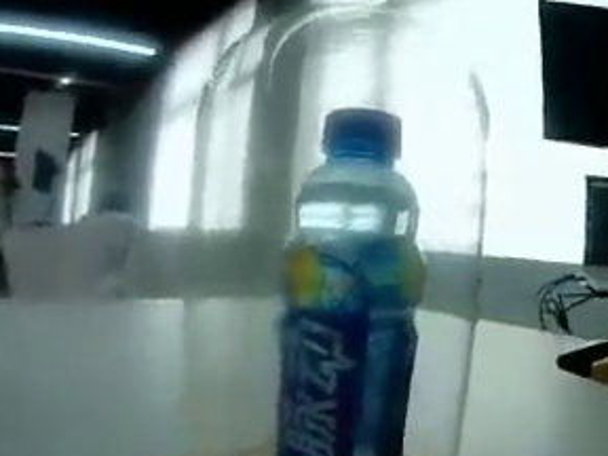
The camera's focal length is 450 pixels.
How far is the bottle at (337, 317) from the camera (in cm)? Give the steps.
Actual size ≈ 6.2 cm
Edge pixels: (282, 313), (415, 324)
Size in the image = √((415 - 282)² + (324 - 313)²) = 133 px
Depth = focal length · actual size / size in the image = 450 · 6.2 / 133 = 21.0 cm
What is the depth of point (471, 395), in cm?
49.1
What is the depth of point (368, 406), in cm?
20.3
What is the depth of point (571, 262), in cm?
138.4
